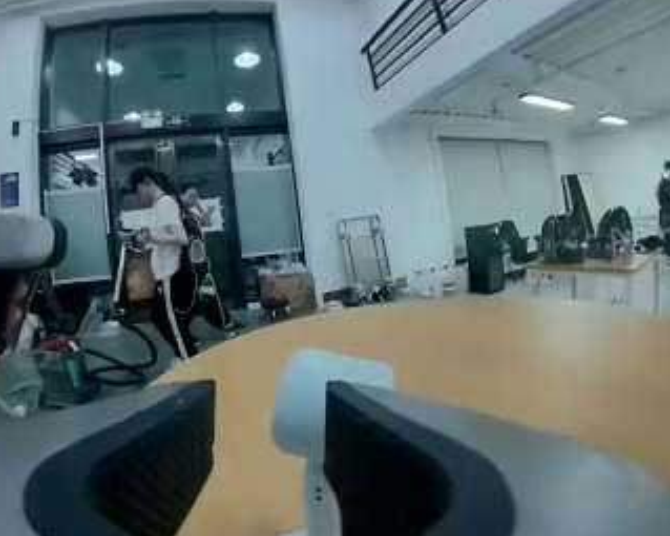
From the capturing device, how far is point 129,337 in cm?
270.1

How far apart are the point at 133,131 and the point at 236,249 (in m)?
1.82

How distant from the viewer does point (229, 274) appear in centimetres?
352.1

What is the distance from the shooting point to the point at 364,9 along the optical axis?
3.36 metres

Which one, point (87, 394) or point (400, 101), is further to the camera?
point (400, 101)

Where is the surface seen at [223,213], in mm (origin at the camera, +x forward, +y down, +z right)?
(3426, -620, -1266)

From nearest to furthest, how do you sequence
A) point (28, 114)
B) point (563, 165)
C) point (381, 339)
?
1. point (381, 339)
2. point (28, 114)
3. point (563, 165)

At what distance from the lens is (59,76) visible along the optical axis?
250.0 cm

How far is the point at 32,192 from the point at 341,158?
354.4 centimetres

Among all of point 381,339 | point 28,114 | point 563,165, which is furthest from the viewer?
point 563,165

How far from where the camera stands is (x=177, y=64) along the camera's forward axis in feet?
9.86

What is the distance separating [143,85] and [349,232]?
9.813 feet

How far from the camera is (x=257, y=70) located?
10.974 ft

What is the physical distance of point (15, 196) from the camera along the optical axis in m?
2.31

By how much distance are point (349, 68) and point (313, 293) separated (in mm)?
2740

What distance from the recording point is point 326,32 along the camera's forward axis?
3314mm

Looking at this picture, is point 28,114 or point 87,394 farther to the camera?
point 28,114

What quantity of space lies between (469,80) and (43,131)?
4.76m

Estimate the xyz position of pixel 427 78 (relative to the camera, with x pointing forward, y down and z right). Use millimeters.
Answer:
(2701, -1751, 931)

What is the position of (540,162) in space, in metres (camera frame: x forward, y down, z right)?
(4.770, -1.630, 3.454)

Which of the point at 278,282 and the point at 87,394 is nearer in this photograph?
the point at 87,394

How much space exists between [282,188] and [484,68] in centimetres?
244.7

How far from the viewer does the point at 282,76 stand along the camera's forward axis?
337.7 cm
